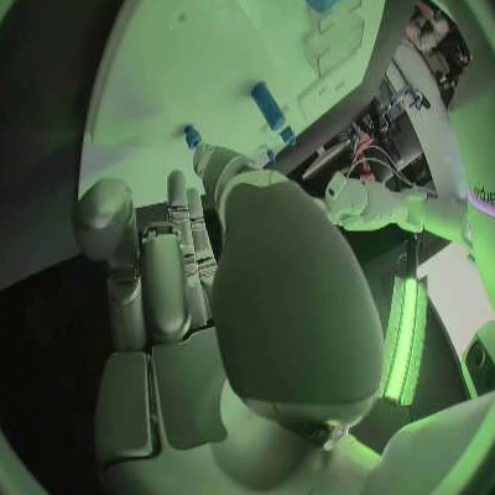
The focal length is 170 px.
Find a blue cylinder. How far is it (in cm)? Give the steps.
Pixel: (260, 94)
Edges: (256, 86), (281, 128)
Size in the image = sqrt((281 - 256)^2 + (128 - 86)^2) = 49 px
True size ≈ 4.3 cm
Distance = focal length * true size / size in the image = 170 * 4.3 / 49 = 14.9 cm
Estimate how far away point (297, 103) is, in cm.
22.6
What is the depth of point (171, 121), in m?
0.125
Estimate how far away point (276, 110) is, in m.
0.136
